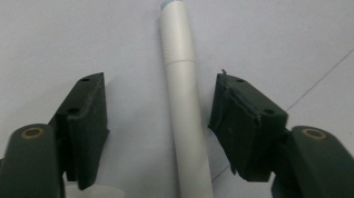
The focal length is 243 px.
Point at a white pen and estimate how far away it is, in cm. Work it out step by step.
Pixel: (183, 132)
Edges: (173, 127), (202, 123)
Span in pixels = sqrt((202 - 173)**2 + (127 - 123)**2) = 29 px
Actual span ~ 1.2 cm
Distance = focal length * actual span / span in pixels = 243 * 1.2 / 29 = 10.1 cm
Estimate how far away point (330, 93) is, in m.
0.11
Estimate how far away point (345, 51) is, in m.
0.11
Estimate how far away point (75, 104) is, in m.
0.07
